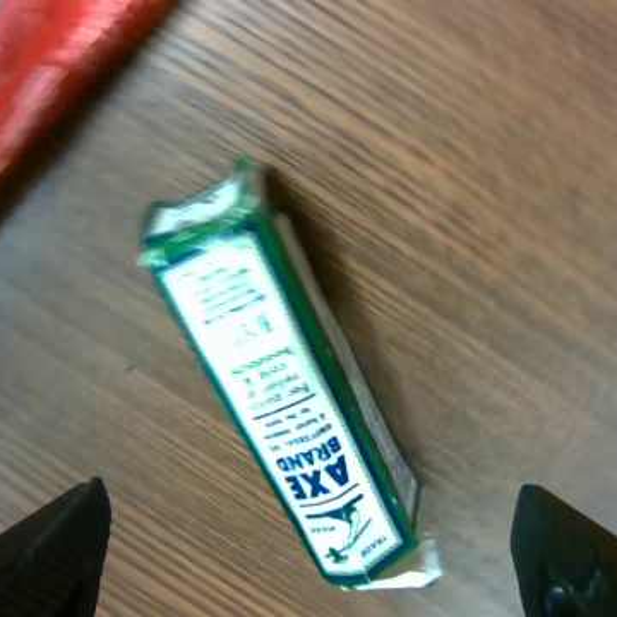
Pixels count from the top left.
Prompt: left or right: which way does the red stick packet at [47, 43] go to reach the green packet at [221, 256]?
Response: Right

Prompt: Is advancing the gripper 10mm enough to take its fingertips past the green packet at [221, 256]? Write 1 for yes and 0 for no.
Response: 0

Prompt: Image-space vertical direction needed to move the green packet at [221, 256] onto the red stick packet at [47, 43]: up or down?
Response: Up

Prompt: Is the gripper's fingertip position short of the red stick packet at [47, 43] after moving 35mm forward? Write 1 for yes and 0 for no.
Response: 1

